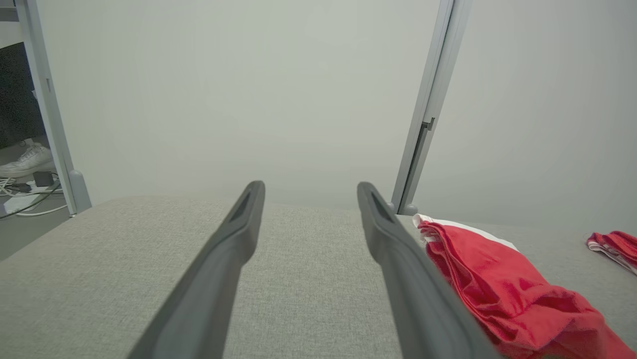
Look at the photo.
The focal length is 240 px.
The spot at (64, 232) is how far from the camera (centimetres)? It's roughly 32.8 centimetres from the lens.
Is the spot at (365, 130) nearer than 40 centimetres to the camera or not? No
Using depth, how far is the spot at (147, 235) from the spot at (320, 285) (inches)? Somewhere around 9.8 inches.
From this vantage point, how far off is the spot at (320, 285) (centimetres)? About 27.1 centimetres from the camera.
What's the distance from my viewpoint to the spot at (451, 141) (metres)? The depth is 0.674 metres.
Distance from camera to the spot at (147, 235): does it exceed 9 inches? Yes
